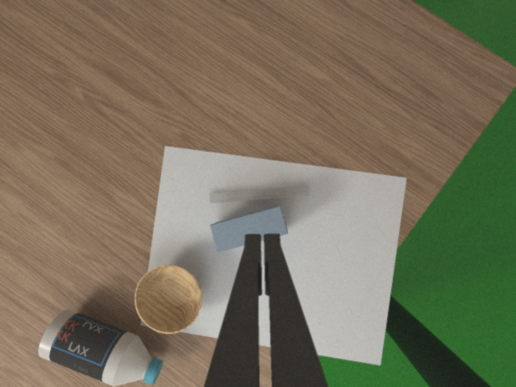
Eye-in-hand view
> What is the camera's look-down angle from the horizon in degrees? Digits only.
86
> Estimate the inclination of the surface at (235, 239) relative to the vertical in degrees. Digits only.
90
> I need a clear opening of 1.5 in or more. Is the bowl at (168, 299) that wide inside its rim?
yes
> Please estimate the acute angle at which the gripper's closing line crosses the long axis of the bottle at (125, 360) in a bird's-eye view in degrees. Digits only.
21
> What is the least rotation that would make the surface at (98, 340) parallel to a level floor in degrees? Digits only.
48
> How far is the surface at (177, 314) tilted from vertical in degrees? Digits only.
42
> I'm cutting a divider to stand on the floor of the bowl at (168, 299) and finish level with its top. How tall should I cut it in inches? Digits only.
1.4
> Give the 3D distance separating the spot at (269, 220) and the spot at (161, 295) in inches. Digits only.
7.6
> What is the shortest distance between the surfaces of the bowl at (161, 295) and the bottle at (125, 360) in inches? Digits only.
1.1
